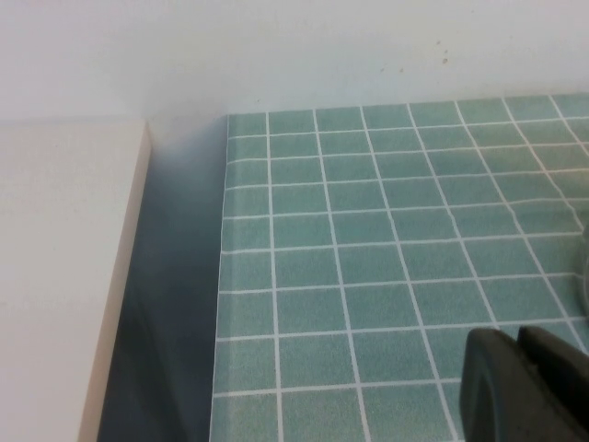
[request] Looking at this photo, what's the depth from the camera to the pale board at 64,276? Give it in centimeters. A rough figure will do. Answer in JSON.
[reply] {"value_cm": 44}
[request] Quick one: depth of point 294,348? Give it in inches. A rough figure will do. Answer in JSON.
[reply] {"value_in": 15}
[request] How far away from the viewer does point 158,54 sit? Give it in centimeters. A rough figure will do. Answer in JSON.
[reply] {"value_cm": 56}
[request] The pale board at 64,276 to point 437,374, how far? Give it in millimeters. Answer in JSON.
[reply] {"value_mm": 290}
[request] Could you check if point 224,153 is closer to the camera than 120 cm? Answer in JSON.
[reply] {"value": true}
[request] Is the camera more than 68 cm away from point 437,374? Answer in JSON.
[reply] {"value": false}
